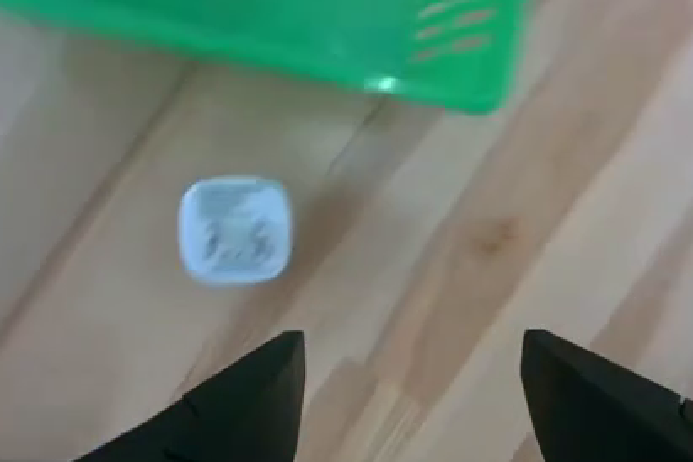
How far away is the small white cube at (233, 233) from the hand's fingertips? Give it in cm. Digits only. 6.7
